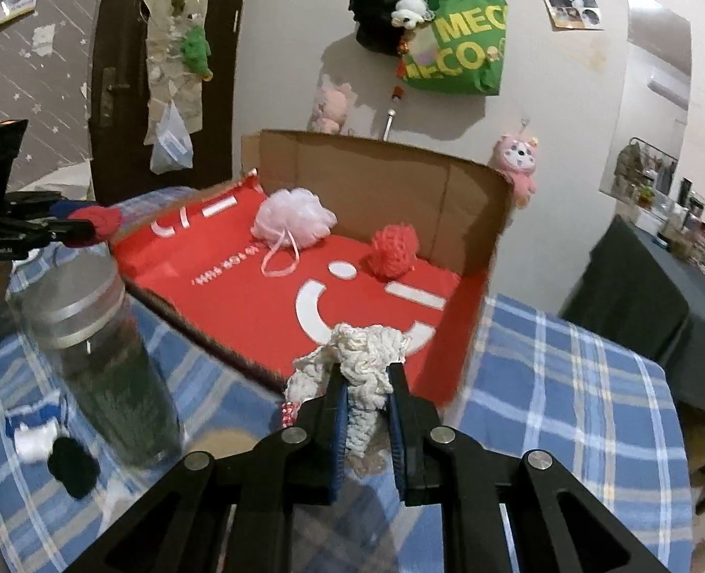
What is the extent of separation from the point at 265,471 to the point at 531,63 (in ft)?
4.112

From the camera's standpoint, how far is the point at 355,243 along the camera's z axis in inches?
16.81

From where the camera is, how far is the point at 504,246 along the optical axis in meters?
1.143

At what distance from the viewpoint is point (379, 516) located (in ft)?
0.481

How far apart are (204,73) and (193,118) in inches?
9.07

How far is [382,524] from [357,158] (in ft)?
1.239

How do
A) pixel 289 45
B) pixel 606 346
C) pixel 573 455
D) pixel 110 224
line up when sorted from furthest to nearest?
pixel 289 45 → pixel 606 346 → pixel 110 224 → pixel 573 455

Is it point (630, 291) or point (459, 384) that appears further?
point (630, 291)

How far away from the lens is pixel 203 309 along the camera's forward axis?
0.283 m

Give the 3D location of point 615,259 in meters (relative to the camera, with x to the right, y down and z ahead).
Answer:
(0.846, -0.093, 0.764)

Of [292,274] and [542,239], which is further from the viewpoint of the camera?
[542,239]

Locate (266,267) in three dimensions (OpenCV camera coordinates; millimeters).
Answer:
(-97, -22, 352)

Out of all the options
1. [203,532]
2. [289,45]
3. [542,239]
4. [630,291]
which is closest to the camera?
[203,532]

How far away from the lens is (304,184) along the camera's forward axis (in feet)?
1.415

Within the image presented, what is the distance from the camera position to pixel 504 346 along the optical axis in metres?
0.281

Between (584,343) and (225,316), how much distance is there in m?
0.388

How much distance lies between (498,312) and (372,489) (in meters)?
0.244

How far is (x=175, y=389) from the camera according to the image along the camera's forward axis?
0.205 m

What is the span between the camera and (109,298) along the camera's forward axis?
0.108m

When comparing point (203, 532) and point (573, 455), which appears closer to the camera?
point (203, 532)

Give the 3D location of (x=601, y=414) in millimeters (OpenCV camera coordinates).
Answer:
(226, 116, 206)

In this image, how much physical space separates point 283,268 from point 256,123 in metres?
1.440

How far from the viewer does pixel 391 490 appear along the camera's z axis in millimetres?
162
